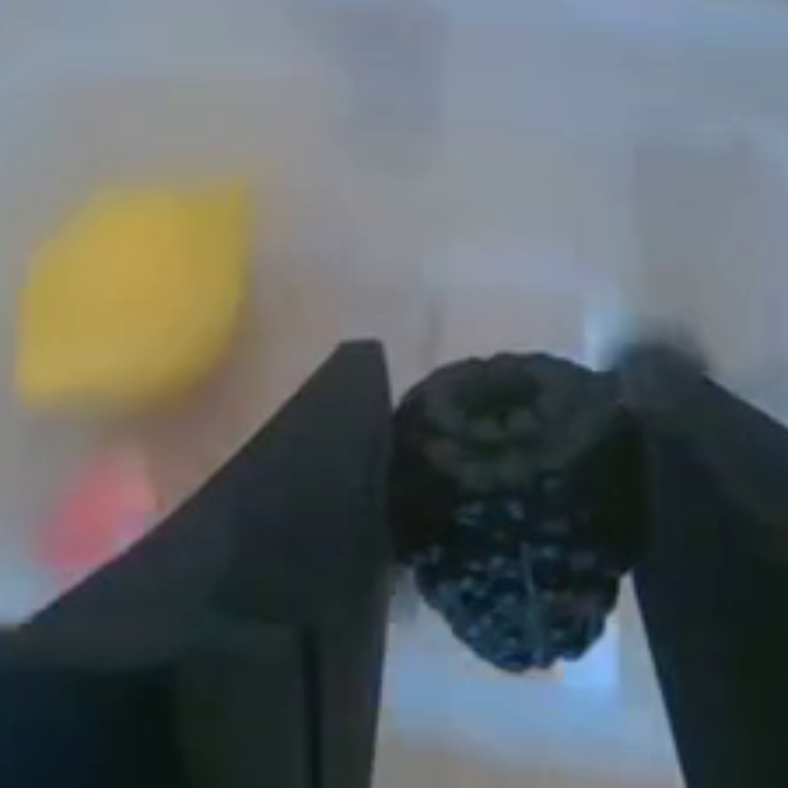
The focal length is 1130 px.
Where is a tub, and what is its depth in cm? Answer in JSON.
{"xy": [323, 106], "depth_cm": 29.8}
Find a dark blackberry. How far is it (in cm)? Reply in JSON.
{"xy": [509, 506], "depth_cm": 9.1}
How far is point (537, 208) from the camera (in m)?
0.279
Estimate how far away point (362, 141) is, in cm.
29.2
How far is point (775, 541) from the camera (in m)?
0.070
